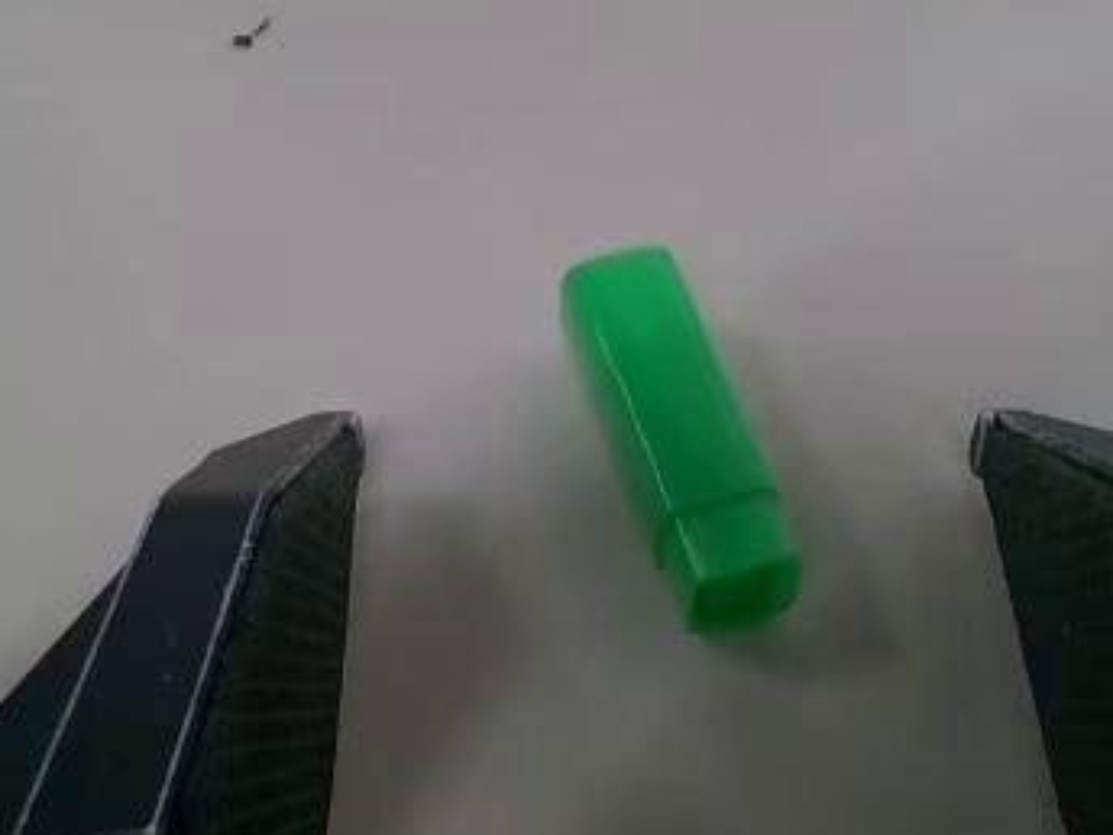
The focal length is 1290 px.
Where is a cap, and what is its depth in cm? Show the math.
Position in the image: (677, 428)
Edges: (602, 252), (760, 625)
Size in pixels = sqrt((760 - 602)^2 + (625 - 252)^2) = 405 px
True size: about 3.3 cm
Distance from the camera = focal length * true size / size in pixels = 1290 * 3.3 / 405 = 10.5 cm
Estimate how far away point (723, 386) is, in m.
0.10
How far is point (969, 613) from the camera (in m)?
0.10
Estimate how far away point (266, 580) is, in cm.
7.2
